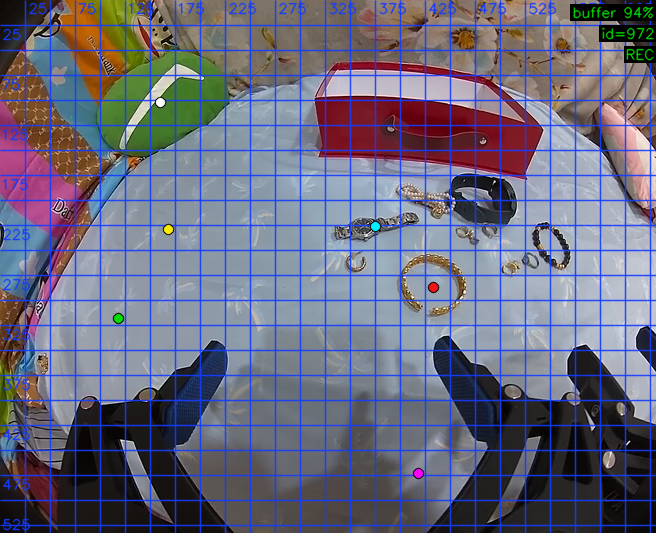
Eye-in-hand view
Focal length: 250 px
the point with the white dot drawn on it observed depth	41.1 cm.
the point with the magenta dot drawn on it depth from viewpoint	12.4 cm.
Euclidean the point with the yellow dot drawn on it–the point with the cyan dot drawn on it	26.6 cm.
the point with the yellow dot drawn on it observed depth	29.0 cm.
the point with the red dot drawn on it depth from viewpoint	20.8 cm.
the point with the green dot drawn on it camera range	21.7 cm.
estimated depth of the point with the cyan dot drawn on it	24.5 cm.
